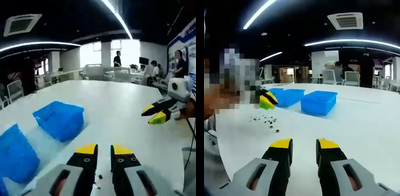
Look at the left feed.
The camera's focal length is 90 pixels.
How far from the camera would you say pixel (47, 88) is, in cm? 86.2 cm
Need depth of pixel (87, 111) from the camera. Report lengths in cm. 35.3 cm
How far is pixel (80, 120) from me, looking through this camera, in cm? 25.4 cm
